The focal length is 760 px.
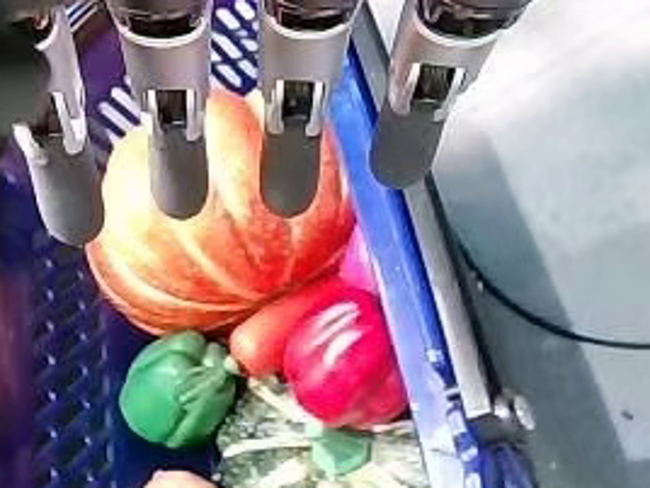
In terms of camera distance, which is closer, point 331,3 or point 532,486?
point 331,3

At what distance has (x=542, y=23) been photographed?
777 mm

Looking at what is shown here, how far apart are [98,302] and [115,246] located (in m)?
0.092

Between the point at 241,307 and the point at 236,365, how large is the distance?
0.039m

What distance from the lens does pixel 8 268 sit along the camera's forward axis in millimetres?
501

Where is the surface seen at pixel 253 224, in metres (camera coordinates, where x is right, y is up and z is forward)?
(-0.042, 0.010, 0.468)

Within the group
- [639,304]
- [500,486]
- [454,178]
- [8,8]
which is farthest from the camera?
[454,178]

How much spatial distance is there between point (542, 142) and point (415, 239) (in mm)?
456

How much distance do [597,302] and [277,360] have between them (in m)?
0.272

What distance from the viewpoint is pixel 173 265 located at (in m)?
0.475

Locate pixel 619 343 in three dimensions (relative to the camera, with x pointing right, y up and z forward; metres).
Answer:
(0.219, -0.078, 0.601)

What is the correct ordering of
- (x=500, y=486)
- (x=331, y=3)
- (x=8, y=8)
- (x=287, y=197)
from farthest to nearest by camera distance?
(x=500, y=486) > (x=287, y=197) > (x=331, y=3) > (x=8, y=8)

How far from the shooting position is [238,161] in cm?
46.1

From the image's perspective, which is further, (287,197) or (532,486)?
(532,486)

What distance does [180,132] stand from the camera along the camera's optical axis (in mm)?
156

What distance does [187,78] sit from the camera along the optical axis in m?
0.144

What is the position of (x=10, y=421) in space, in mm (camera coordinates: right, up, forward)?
(-188, -106, 435)

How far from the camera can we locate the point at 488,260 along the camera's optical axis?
680mm

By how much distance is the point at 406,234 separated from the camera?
11.67 inches

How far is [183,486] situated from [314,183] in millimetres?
341

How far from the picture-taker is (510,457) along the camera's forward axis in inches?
10.15

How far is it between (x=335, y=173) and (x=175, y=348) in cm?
15.4

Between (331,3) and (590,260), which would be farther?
(590,260)
